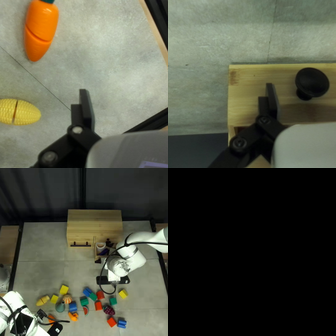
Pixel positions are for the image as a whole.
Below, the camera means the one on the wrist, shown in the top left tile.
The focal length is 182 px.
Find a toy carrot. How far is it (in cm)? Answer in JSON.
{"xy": [41, 27], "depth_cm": 18.9}
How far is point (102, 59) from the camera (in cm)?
25.6
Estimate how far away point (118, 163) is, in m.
0.070
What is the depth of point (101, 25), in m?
0.228
